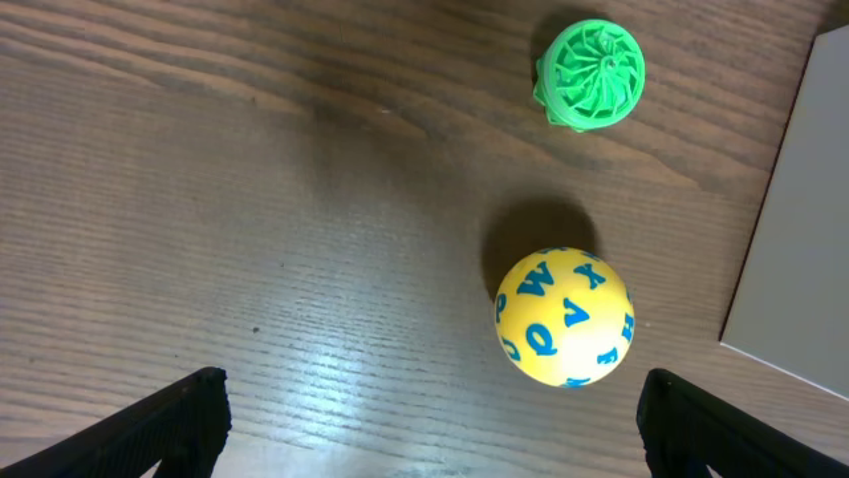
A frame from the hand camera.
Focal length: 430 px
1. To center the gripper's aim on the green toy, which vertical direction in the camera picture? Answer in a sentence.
Going by the hand-eye camera, the hand must shift toward the green toy up.
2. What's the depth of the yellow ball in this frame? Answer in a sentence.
From where the picture was taken, the yellow ball is about 182 mm away.
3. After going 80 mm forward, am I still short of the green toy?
yes
